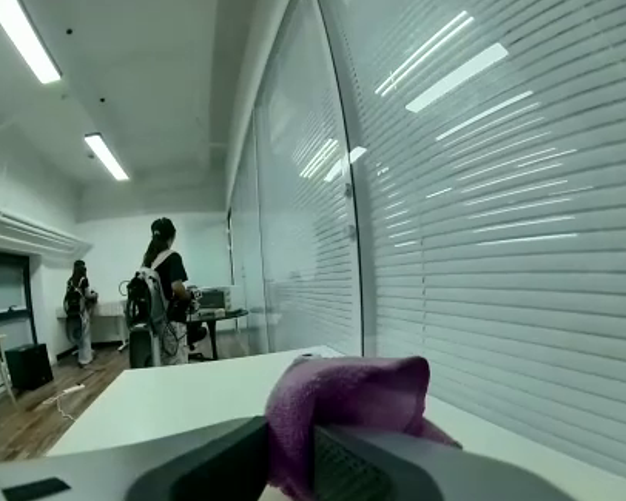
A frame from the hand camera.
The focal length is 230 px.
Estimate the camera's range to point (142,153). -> 351.2 centimeters.
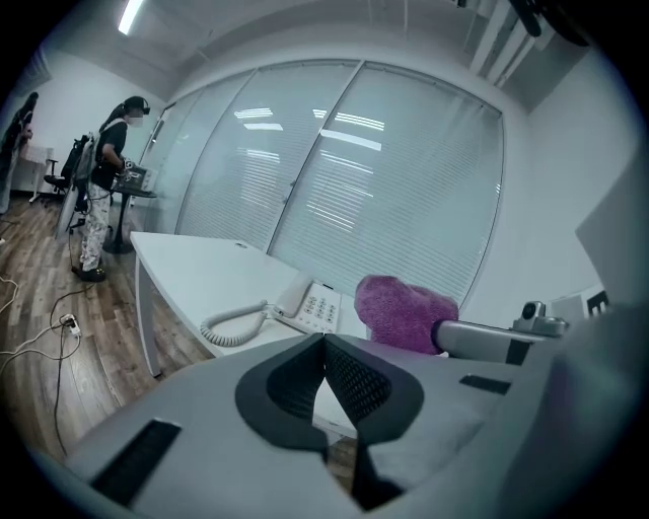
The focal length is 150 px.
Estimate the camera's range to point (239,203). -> 91.2 centimeters.
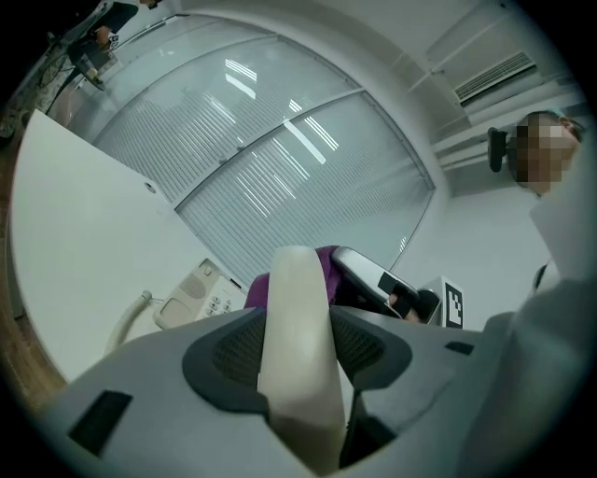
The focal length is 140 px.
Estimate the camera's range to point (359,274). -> 13.4 centimeters.
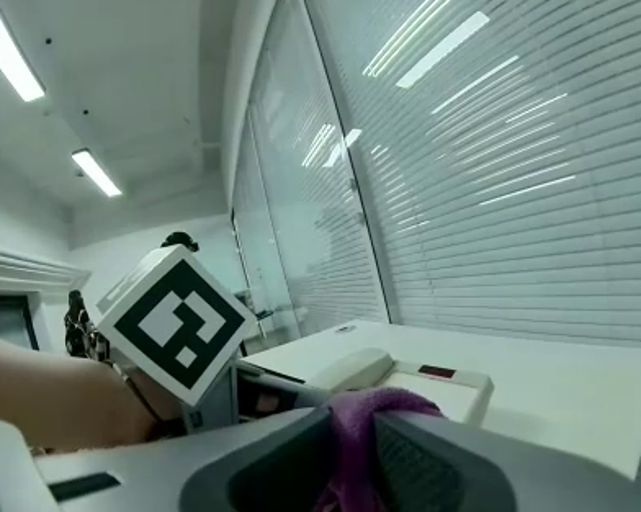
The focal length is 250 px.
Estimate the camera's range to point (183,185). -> 439.2 centimeters.
